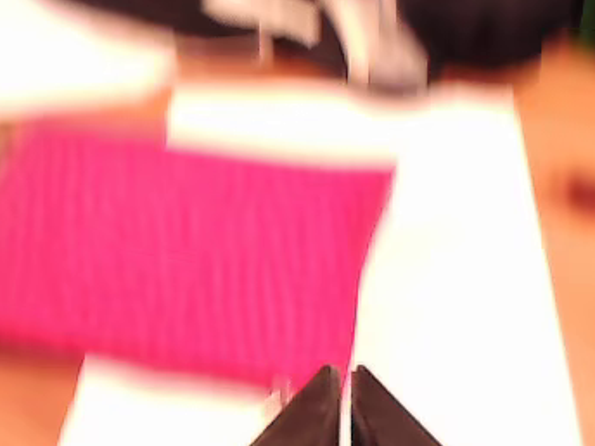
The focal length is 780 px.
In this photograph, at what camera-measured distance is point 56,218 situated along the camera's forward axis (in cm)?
36.9

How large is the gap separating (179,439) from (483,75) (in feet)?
1.014

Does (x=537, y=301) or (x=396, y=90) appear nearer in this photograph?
(x=537, y=301)

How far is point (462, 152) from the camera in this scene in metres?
0.447

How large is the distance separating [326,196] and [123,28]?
0.806 feet

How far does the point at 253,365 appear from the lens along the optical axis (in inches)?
12.66

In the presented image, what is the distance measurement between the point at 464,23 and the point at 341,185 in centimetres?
14.5

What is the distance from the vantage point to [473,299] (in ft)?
1.205

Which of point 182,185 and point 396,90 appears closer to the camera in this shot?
point 182,185

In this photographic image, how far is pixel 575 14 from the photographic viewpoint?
1.646 feet

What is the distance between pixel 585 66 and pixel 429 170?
15.5cm

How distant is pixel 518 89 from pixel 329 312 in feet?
0.774

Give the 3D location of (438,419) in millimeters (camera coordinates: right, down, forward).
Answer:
(58, 81, 322)

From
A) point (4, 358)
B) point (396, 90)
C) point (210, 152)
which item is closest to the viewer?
point (4, 358)

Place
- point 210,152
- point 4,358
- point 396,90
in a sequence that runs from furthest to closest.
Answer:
point 396,90
point 210,152
point 4,358

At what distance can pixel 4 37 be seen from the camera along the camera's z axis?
1.796 feet

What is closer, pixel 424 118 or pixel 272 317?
pixel 272 317

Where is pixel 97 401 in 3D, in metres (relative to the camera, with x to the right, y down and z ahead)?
(-0.084, 0.076, 0.335)

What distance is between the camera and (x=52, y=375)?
13.60 inches

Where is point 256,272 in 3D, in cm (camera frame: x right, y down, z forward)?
(-1.8, 2.2, 34.8)

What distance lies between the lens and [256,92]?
495mm

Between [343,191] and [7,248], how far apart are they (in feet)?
0.520

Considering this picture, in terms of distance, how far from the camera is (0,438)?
324mm
